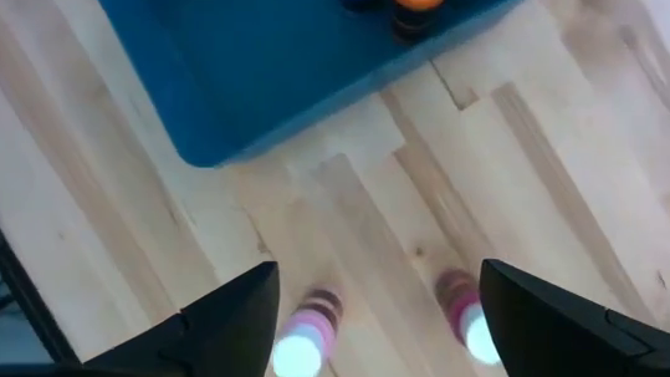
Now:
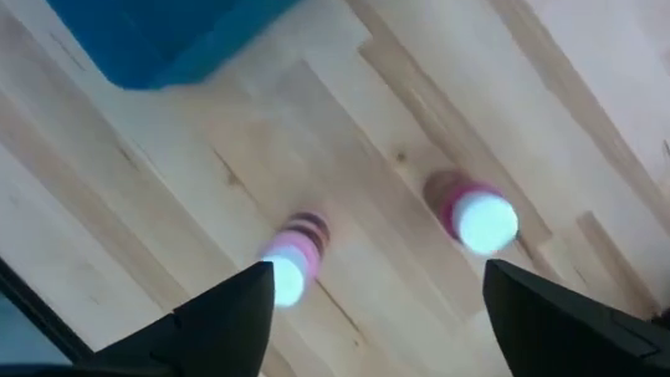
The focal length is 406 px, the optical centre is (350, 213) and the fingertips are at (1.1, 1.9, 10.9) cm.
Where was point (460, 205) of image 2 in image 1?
[469, 312]
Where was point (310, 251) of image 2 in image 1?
[327, 332]
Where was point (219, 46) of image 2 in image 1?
[277, 135]
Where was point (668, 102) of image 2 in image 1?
[664, 238]
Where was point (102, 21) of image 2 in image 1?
[181, 101]
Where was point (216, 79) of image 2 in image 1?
[265, 160]
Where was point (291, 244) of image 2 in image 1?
[310, 322]
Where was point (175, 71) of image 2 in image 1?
[238, 156]
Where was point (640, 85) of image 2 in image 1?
[640, 220]
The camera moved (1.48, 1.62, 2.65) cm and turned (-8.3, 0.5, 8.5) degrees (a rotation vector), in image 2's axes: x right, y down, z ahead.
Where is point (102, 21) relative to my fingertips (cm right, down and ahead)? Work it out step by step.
Same point in image 1: (181, 101)
Lens distortion: small
With the camera's turn undone = (181, 101) rotated by (8.3, -0.5, -8.5) degrees = (149, 63)
Shift in x = 149 - 102 = 47 px
Pixels from centre = 149 - 350 = -201 px
Depth = (focal length · move right - pixels from centre · move ahead) / shift = (406 · 1.48 - (-201) · 2.65) / 47 = (600.88 - (-532.65)) / 47 = 1133.53 / 47 = 24.1 cm
Right of the camera ≈ -15.0 cm
Down from the camera ≈ -11.5 cm
From the fingertips = (right, down, depth) - fingertips = (-15.0, -11.5, 24.1) - (1.1, 1.9, 10.9) = (-16.1, -13.4, 13.2) cm
Between the fingers? no
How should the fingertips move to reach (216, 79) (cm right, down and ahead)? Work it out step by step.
Same point in image 1: (265, 160)
Lens distortion: small
With the camera's turn undone = (265, 160) rotated by (8.3, -0.5, -8.5) degrees = (247, 113)
Shift in y = 113 - 79 = 34 px
Pixels from centre = 113 - 213 = -100 px
Depth = (focal length · move down - pixels from centre · move ahead) / shift = (406 · 1.62 - (-100) · 2.65) / 34 = (657.72 - (-265)) / 34 = 922.72 / 34 = 27.1 cm
Right of the camera = (x - centre x) · depth / focal length = (216 - 350) · 27.1 / 406 = -8.9 cm
Down from the camera = (y - centre y) · depth / focal length = (79 - 213) · 27.1 / 406 = -8.9 cm
From the fingertips = (right, down, depth) - fingertips = (-8.9, -8.9, 27.1) - (1.1, 1.9, 10.9) = (-10.0, -10.8, 16.2) cm
Between the fingers? no
